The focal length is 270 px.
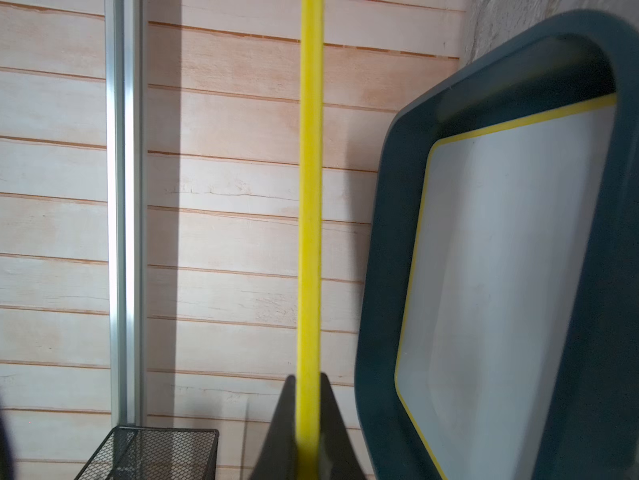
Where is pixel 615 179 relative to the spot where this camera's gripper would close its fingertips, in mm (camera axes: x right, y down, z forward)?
(114, -70, 9)

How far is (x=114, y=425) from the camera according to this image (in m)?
0.326

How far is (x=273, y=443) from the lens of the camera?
0.065 m

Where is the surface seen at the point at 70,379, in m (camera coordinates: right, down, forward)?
(-0.347, 0.181, 0.359)

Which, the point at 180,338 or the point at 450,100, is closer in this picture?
the point at 450,100

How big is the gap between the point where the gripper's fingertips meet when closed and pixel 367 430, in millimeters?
294

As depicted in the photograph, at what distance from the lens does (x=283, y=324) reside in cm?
37.8

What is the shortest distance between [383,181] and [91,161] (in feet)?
1.222

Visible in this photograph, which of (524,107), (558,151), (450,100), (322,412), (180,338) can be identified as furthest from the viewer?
(180,338)

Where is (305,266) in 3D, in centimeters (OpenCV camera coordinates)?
(-0.4, 0.6, 6.5)

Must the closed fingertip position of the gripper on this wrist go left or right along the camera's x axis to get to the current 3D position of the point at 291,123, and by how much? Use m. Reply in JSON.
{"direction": "left", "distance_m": 0.034}

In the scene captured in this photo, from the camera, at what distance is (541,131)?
0.611 ft

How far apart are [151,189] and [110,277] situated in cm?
11.1

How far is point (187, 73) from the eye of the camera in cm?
32.3

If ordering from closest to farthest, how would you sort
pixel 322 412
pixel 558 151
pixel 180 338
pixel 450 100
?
pixel 322 412 → pixel 558 151 → pixel 450 100 → pixel 180 338

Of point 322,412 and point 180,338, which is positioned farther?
point 180,338

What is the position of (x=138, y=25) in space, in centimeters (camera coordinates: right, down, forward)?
(-19.9, -22.0, 28.2)

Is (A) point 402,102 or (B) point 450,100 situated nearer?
(B) point 450,100

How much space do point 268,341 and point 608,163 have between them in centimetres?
36.6

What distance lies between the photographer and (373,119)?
0.348 metres

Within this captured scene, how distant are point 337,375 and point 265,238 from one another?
0.696 feet

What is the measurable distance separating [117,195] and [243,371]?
27.1 cm

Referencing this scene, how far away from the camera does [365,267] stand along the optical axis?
0.376 meters

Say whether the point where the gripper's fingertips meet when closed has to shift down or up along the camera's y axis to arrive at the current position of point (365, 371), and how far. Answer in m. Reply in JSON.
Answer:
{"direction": "down", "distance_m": 0.116}

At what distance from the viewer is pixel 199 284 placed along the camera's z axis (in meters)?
0.362

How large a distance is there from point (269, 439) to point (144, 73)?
379mm

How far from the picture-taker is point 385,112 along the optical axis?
1.140 feet
